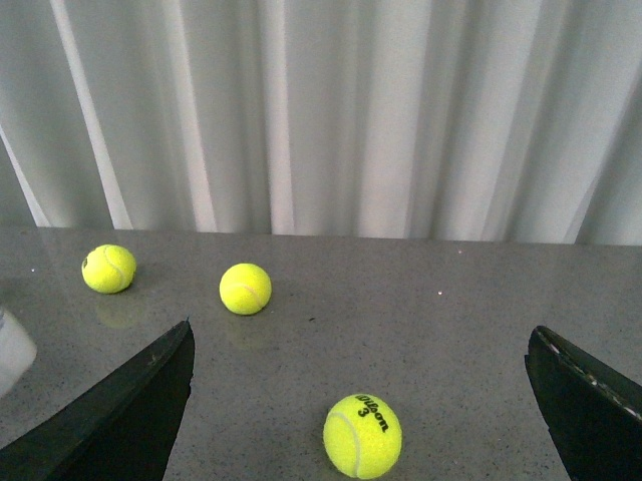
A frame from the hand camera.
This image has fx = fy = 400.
Looking at the surface at 230,79 and the surface at 281,424, what sits nearer the lens is the surface at 281,424.
From the viewpoint of this photo, the surface at 345,405 is 350 mm away.
Relative to the camera, the surface at 604,165 sits at a depth of 656 mm.
Between the surface at 183,142 and the surface at 281,424, the distance is 477 mm.
